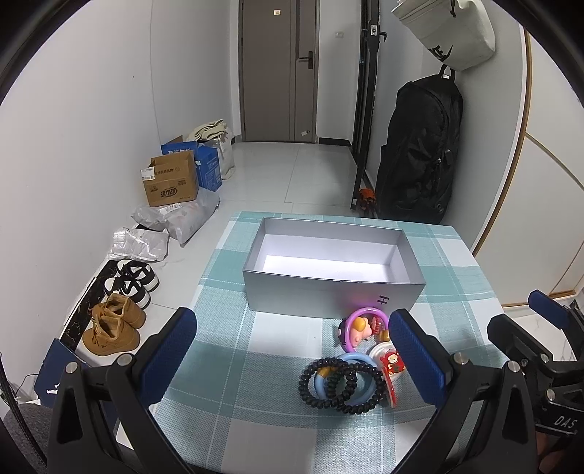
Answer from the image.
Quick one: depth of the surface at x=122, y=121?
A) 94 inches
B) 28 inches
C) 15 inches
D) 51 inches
B
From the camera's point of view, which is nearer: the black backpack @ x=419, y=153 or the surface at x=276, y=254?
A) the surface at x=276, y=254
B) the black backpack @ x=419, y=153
A
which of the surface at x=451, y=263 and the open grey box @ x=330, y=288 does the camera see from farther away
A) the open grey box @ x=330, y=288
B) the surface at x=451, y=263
B
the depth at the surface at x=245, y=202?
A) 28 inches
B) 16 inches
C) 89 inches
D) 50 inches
D
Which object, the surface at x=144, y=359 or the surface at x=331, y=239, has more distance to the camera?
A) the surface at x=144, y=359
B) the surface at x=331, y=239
B
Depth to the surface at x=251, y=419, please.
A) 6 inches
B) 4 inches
A
